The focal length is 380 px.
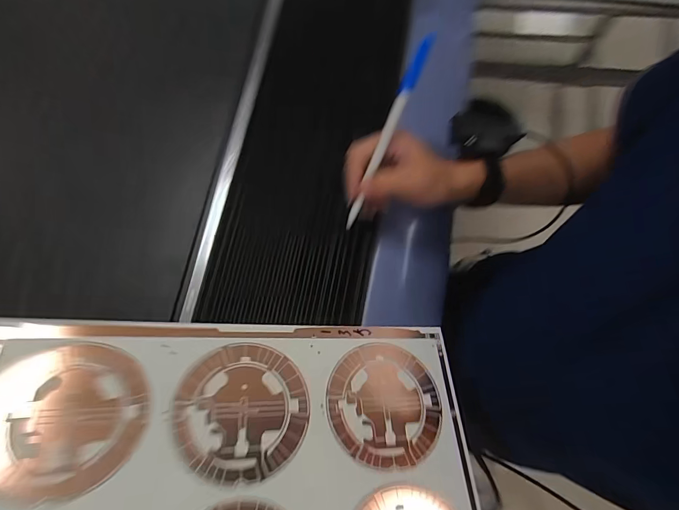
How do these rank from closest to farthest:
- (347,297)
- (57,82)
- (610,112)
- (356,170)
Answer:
(356,170) → (347,297) → (57,82) → (610,112)

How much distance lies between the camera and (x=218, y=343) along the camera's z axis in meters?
0.281

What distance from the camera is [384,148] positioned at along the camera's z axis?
1.140 ft

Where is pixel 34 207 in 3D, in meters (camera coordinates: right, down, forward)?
(-0.445, -0.069, 0.556)

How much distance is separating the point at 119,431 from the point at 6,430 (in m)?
0.065

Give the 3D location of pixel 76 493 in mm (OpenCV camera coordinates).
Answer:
(-151, 136, 218)

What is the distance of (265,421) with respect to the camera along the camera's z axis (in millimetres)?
267

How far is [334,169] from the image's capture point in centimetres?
44.9

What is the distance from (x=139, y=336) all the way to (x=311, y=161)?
10.63 inches

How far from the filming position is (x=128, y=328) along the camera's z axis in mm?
270

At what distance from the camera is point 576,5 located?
0.720m

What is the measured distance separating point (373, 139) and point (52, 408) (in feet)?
1.040

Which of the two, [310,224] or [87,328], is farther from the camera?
[310,224]

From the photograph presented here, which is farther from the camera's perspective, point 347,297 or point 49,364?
point 347,297

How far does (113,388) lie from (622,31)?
1.745 meters

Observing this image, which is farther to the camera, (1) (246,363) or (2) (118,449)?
(1) (246,363)

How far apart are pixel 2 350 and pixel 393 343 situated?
0.275m

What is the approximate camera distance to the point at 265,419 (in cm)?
26.8

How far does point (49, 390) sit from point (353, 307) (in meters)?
0.267

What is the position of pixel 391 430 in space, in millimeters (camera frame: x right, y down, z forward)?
(38, 130, 282)

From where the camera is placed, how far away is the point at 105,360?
0.841ft

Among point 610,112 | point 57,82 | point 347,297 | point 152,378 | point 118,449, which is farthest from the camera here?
point 610,112

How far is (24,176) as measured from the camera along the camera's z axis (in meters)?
0.541
